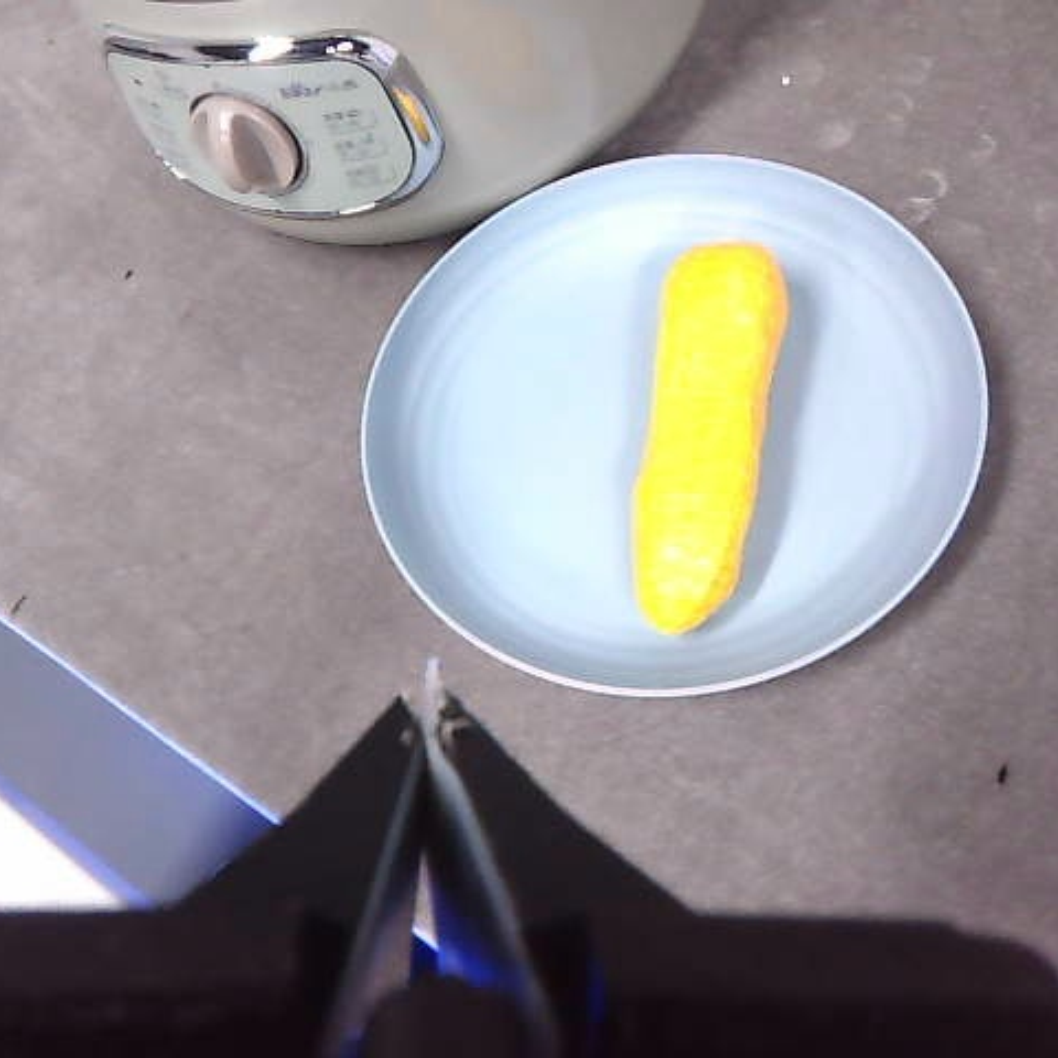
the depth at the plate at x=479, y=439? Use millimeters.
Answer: The camera is 359 mm from the plate at x=479, y=439.
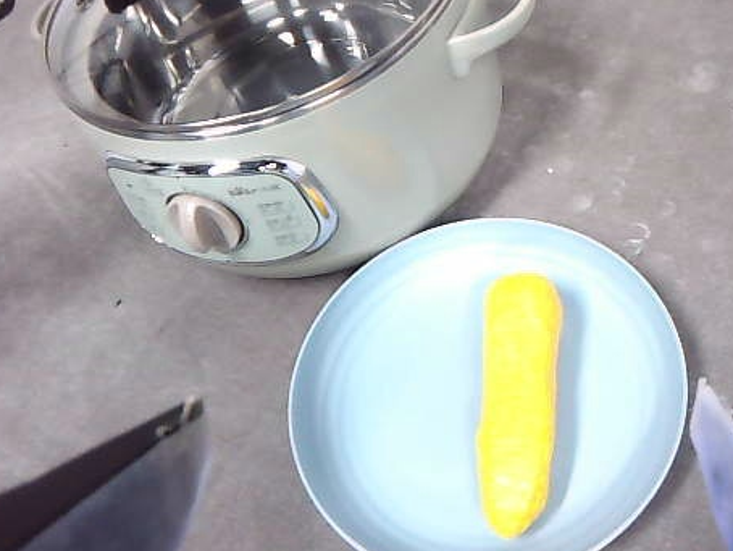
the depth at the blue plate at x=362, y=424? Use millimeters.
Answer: The camera is 378 mm from the blue plate at x=362, y=424.
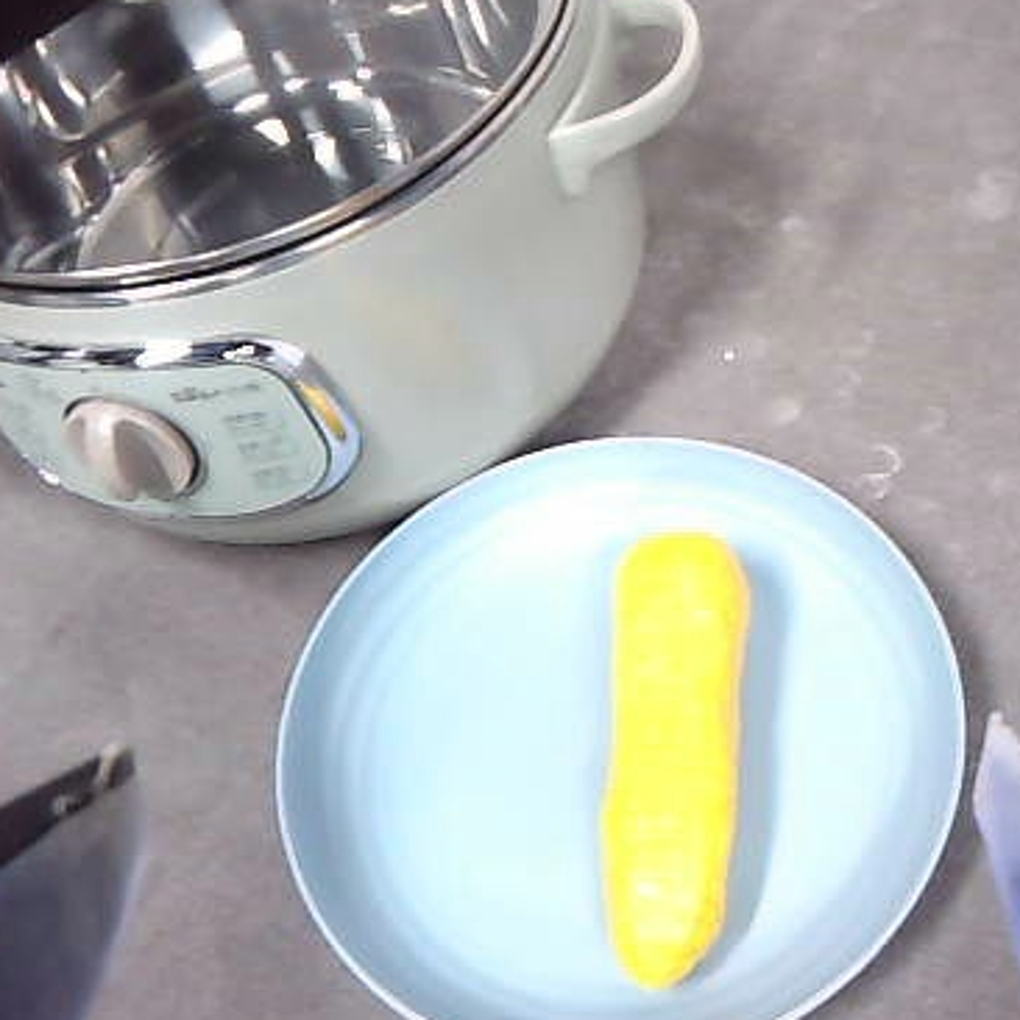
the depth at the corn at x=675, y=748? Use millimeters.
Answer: The camera is 339 mm from the corn at x=675, y=748.
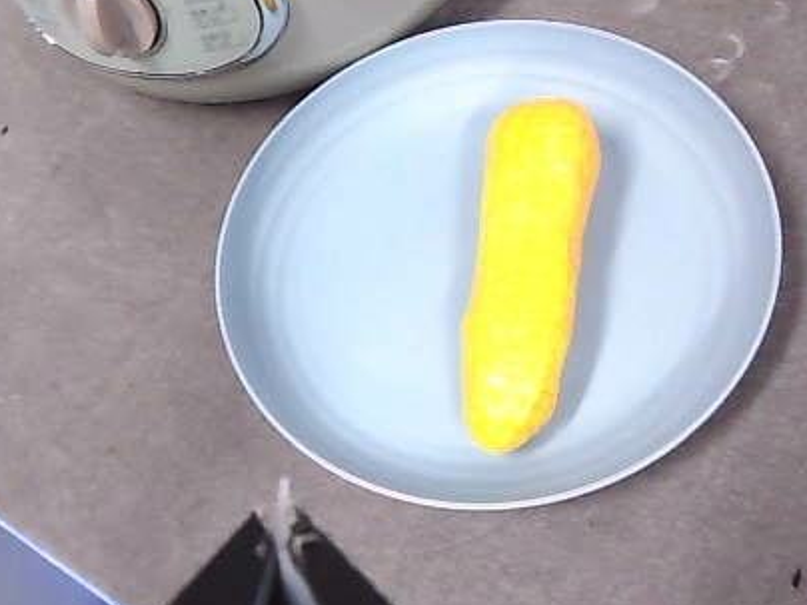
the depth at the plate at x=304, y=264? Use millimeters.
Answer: The camera is 363 mm from the plate at x=304, y=264.
